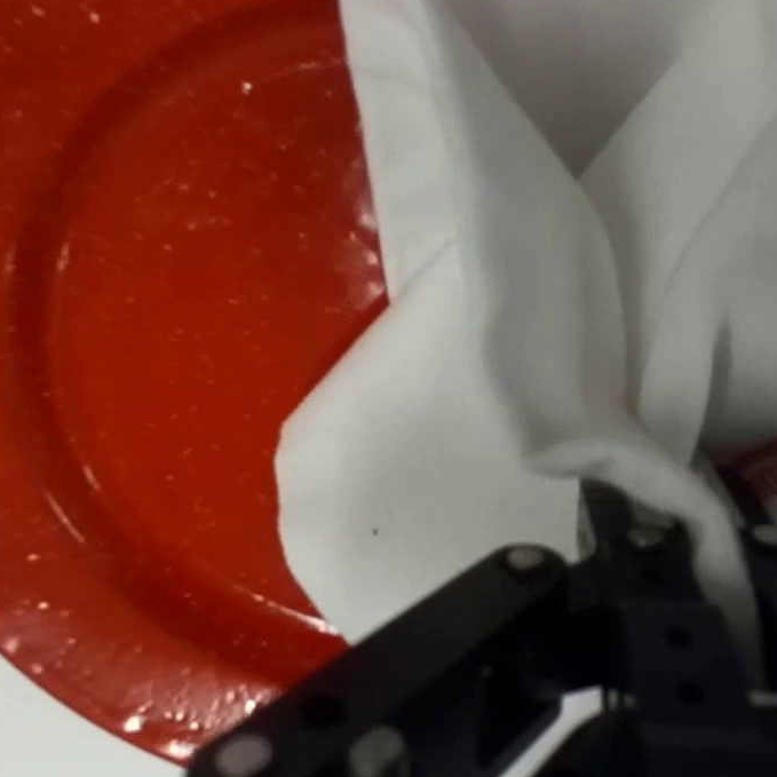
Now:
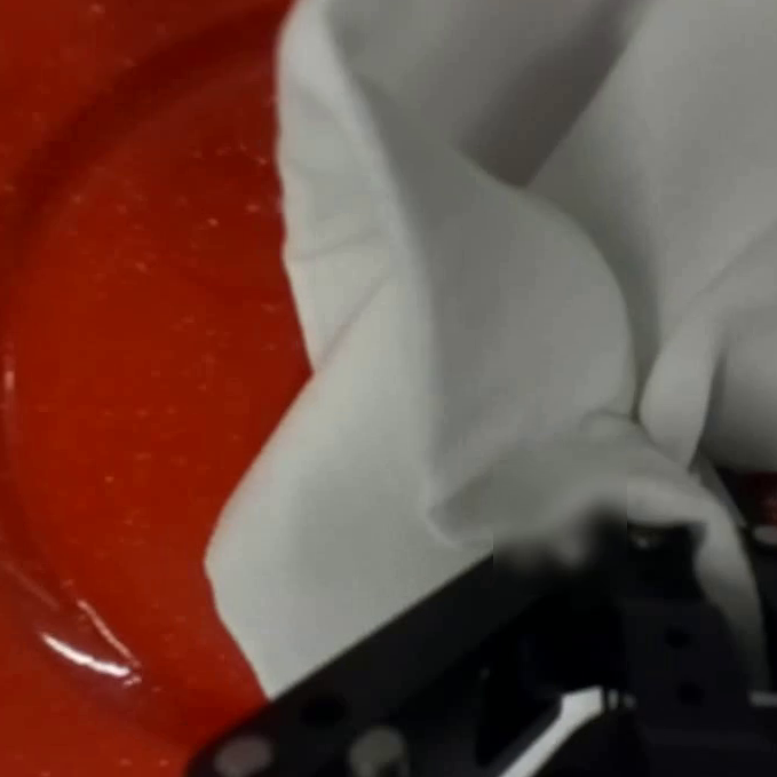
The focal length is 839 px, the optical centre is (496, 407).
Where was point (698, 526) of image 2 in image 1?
on the gripper
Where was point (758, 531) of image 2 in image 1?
on the gripper
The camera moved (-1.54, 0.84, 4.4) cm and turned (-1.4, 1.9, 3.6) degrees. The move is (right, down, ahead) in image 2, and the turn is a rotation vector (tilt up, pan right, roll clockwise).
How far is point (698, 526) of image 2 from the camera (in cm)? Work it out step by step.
Match in image 1: it moves with the camera, so can't triangulate
Depth ≈ 13.3 cm
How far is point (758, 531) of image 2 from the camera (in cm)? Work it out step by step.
Match in image 1: it moves with the camera, so can't triangulate
Depth ≈ 13.2 cm
